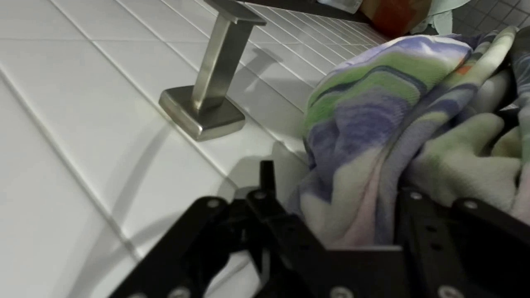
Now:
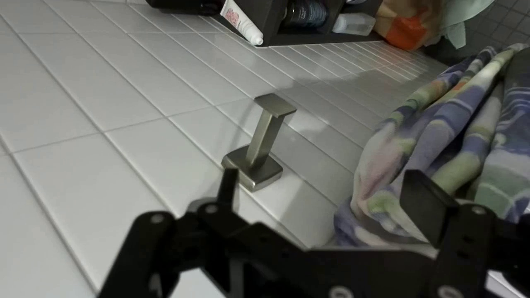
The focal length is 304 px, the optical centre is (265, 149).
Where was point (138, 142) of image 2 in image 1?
[34, 60]
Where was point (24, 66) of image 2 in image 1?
out of view
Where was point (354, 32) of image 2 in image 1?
[340, 6]
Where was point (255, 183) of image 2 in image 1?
[202, 128]
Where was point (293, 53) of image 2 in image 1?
[274, 15]
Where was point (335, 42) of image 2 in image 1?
[320, 15]
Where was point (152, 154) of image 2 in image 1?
[53, 77]
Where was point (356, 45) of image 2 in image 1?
[342, 22]
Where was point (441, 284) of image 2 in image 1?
on the gripper
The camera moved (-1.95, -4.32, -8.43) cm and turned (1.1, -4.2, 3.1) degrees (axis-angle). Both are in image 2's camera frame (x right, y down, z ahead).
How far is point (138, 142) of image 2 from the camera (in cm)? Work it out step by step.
Match in image 1: (34, 60)
Lens distortion: small
Corrected for the turn = (34, 60) rotated by (-1.1, 4.2, -3.1) degrees = (64, 82)
Shift in x = 64 - 138 = -74 px
Pixels from centre = 64 - 265 = -201 px
Depth = (focal length · move right - pixels from centre · move ahead) / shift = (304 · (-1.95) - (-201) · (-8.43)) / (-74) = (-592.8 - 1694.43) / (-74) = -2287.23 / (-74) = 30.9 cm
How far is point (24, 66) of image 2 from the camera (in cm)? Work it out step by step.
Match in image 1: out of view, so can't triangulate
Depth ≈ 34.8 cm
